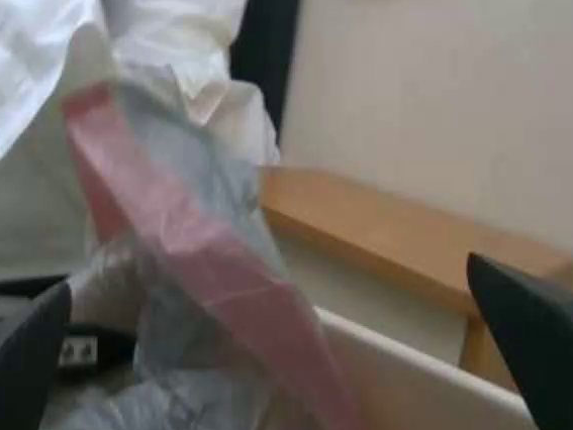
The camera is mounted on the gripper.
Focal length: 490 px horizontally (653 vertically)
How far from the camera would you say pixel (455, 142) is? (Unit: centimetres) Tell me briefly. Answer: That's 73.1 centimeters.
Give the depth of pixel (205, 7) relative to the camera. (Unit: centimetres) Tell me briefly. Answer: 76.2 centimeters, roughly.
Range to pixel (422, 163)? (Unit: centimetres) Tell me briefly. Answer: Estimated at 76.1 centimeters.
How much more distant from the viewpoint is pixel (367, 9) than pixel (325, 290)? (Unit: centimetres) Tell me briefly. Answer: Something like 34.1 centimeters.
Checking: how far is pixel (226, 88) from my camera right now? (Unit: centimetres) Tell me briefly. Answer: Depth: 75.5 centimeters.
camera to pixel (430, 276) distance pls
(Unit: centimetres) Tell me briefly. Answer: That's 39.9 centimeters.
